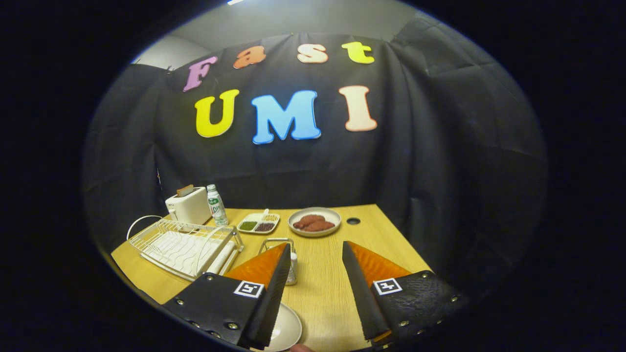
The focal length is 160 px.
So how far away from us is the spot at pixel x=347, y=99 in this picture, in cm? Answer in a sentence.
That's 69.5 cm.
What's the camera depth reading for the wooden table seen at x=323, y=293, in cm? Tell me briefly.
Close to 26.0 cm.
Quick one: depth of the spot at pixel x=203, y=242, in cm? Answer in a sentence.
That's 40.5 cm.
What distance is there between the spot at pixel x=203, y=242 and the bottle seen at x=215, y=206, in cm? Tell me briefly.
Roughly 18.2 cm in a straight line.
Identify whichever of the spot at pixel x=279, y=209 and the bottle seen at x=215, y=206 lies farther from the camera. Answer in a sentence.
I think the spot at pixel x=279, y=209.
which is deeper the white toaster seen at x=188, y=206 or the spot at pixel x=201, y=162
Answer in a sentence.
The spot at pixel x=201, y=162 is farther.
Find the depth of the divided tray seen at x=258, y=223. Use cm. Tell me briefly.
Estimated at 58.1 cm.
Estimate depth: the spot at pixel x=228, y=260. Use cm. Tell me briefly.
Depth: 34.0 cm.
